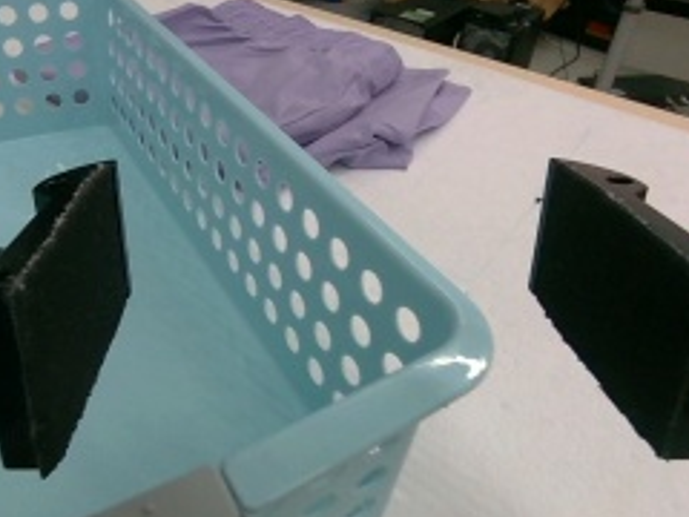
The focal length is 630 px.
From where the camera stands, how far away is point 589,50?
8.625 ft

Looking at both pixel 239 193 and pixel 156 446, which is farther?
pixel 239 193

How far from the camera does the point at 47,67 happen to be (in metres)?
0.315

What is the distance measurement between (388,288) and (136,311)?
0.396ft

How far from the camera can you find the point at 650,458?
0.216m

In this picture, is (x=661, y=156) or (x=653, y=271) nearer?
(x=653, y=271)

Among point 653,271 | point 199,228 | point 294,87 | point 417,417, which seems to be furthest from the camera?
point 294,87

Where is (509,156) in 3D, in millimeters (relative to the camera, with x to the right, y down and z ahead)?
(97, -61, 381)

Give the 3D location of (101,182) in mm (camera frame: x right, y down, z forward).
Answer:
(-39, -12, 97)

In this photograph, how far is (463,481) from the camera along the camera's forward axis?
199 millimetres

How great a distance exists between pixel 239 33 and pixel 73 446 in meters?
0.329

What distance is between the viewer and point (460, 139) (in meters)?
0.393

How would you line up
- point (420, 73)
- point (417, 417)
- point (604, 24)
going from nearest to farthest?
1. point (417, 417)
2. point (420, 73)
3. point (604, 24)

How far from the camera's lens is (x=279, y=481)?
102 mm

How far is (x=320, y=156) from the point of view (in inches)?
13.17

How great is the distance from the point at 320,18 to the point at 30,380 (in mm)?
540

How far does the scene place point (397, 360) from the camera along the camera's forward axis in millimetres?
160

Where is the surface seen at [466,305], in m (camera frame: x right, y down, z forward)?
(0.026, 0.010, 0.141)

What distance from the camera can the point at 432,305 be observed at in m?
0.146

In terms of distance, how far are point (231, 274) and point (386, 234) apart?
0.328 feet

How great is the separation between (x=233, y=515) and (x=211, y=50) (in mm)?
377

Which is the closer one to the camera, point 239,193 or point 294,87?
point 239,193

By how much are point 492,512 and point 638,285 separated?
12.4 cm
